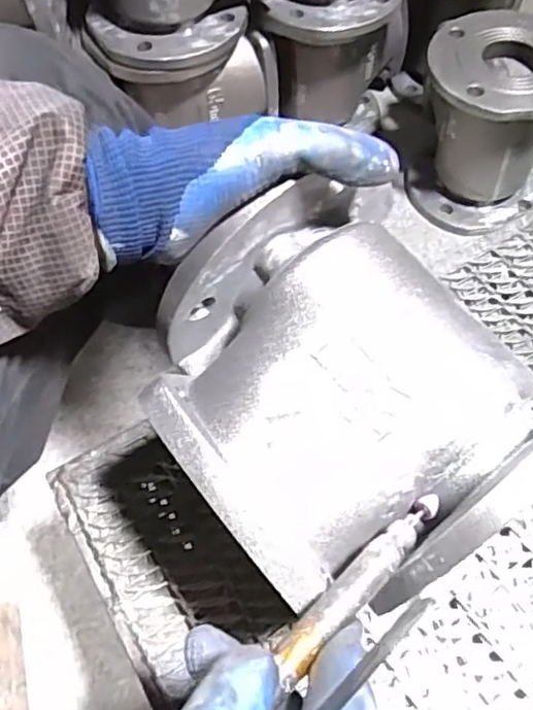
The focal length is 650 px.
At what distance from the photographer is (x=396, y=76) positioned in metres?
0.926

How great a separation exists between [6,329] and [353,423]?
171mm

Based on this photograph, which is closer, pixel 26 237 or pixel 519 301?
pixel 26 237

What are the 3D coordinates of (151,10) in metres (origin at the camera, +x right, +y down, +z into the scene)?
(-0.121, -0.361, 0.673)

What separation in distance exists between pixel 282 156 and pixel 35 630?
1.671 ft

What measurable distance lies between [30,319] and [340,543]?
0.596ft

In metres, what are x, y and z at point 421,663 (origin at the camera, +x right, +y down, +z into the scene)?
(0.093, 0.185, 0.395)

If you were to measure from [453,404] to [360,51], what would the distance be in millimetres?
635

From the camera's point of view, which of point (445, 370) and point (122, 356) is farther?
point (122, 356)

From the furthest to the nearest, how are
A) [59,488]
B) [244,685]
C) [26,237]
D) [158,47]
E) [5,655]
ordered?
[158,47], [5,655], [59,488], [26,237], [244,685]

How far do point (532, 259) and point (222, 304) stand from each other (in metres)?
0.305

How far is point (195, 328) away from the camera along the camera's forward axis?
376 mm

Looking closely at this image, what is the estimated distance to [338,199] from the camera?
0.368 m

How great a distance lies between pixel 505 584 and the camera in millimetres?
417

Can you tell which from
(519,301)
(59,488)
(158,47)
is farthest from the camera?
(158,47)

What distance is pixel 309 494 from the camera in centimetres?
30.5

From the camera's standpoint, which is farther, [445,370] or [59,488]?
[59,488]

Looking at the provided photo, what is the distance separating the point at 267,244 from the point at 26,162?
0.131m

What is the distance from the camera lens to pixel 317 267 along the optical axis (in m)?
0.341

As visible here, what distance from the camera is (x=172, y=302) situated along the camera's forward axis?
1.133 ft

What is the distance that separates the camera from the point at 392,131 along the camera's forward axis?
36.11 inches

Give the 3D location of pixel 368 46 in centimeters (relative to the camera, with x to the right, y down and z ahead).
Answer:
(12.8, -38.8, 79.8)

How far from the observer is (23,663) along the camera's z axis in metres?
0.584
